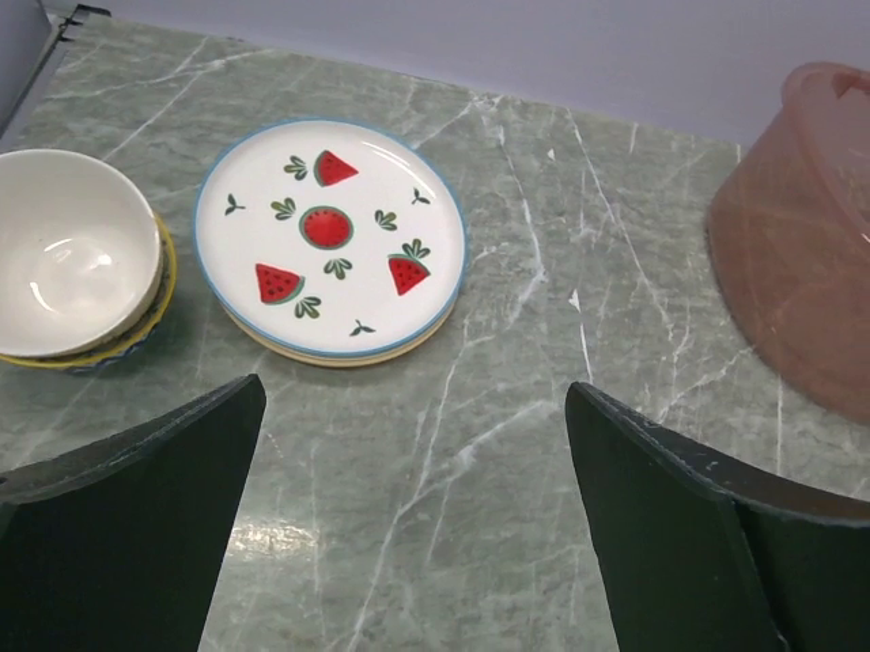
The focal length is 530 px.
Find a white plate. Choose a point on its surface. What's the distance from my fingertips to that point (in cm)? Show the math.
Where the fingertips would meet: pixel (412, 392), depth ≈ 14.9 cm
White plate: pixel (331, 231), depth ≈ 41.6 cm
Forward = object depth − fingertip depth = 41.6 − 14.9 = 26.7 cm
Right of the fingertips ≈ -7.4 cm
Down from the fingertips ≈ -9.4 cm
Straight-line distance = √(forward² + right² + down²) = √(26.7² + (-7.4)² + (-9.4)²) = 29.3 cm
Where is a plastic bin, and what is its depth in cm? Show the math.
Pixel: (790, 213)
Edge pixels: (788, 76), (788, 382)
Apparent span = 382 − 76 = 306 px
Real span ≈ 28.0 cm
Distance = focal length × real span ÷ apparent span = 530 × 28.0 ÷ 306 = 48.5 cm
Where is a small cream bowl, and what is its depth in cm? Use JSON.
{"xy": [79, 234], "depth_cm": 33.2}
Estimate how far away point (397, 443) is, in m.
0.390
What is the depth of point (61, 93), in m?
0.485
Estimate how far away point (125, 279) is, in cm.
33.8
